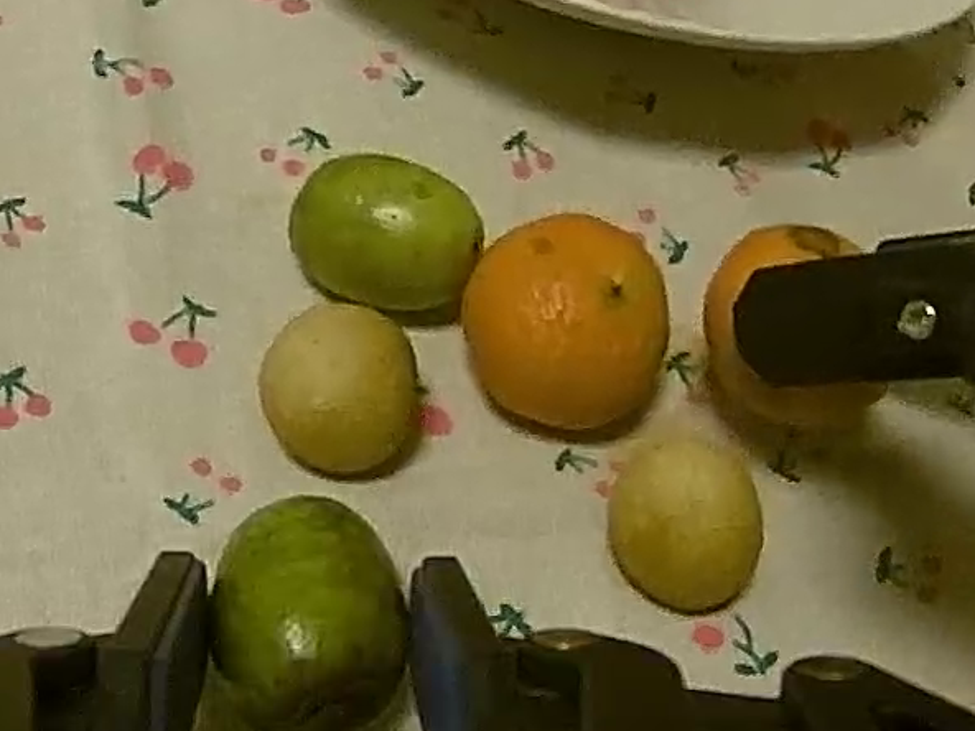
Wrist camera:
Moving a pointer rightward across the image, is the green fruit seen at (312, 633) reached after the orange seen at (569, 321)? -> no
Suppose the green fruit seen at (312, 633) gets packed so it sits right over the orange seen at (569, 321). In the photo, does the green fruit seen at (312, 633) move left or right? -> right
